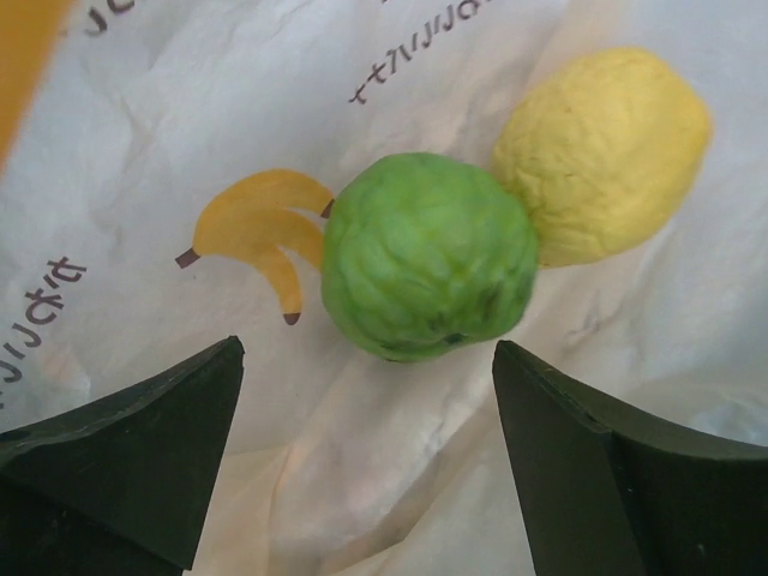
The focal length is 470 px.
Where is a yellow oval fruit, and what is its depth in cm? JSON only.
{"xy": [601, 149], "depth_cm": 15.8}
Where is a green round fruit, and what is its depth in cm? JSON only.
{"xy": [430, 255], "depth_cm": 14.3}
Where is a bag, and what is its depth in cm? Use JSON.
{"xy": [366, 465], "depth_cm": 20.0}
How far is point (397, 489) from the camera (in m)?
0.20
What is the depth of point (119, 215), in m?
0.18
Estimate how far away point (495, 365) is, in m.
0.15
